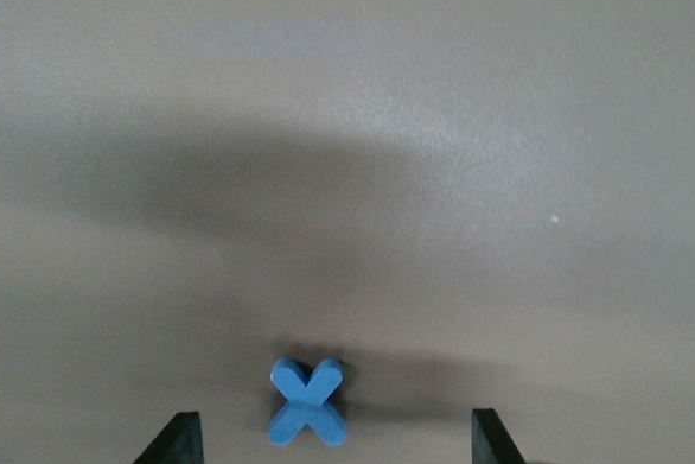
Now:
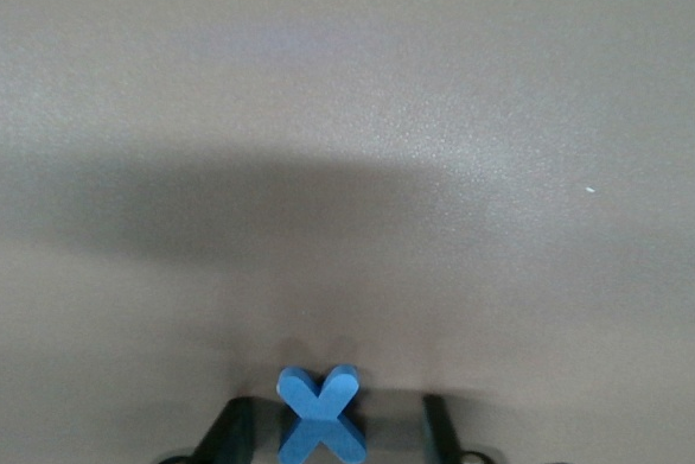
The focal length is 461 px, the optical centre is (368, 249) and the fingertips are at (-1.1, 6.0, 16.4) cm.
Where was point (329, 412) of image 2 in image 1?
[315, 399]
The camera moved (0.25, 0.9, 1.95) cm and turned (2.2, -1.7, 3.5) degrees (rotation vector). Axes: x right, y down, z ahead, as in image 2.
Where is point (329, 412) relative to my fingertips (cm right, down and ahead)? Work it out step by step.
In image 1: (315, 399)
Lens distortion: small
Corrected for the turn = (315, 399) rotated by (-2.2, 1.7, -3.5) degrees = (338, 421)
Shift in x = 338 - 329 = 9 px, too small to triangulate
Estimated depth ≈ 14.2 cm
Right of the camera = (x - centre x) × depth / focal length = (329 - 368) × 14.2 / 461 = -1.2 cm
Down from the camera = (y - centre y) × depth / focal length = (412 - 249) × 14.2 / 461 = 5.0 cm
From the fingertips = (right, down, depth) - fingertips = (-1.2, 5.0, 14.2) - (-1.1, 6.0, 16.4) = (-0.1, -1.0, -2.2) cm
Between the fingers? maybe
